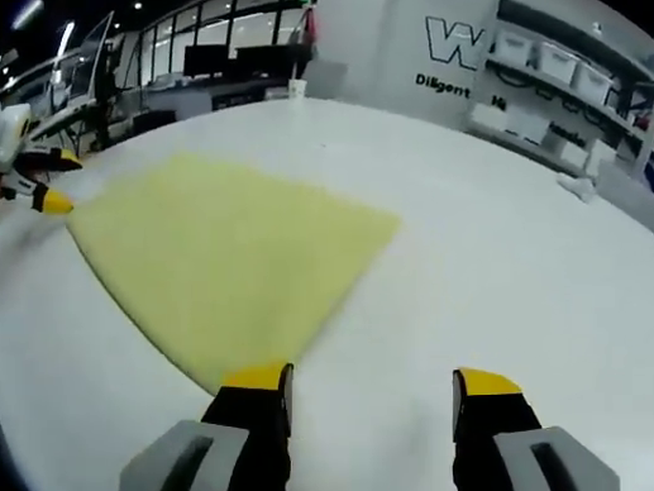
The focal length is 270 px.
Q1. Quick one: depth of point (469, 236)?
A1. approximately 10.1 inches

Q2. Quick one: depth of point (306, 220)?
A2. approximately 9.7 inches

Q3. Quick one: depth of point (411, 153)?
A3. approximately 18.4 inches

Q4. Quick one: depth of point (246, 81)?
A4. approximately 77.1 inches

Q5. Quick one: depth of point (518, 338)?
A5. approximately 6.0 inches

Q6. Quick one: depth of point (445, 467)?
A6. approximately 3.5 inches

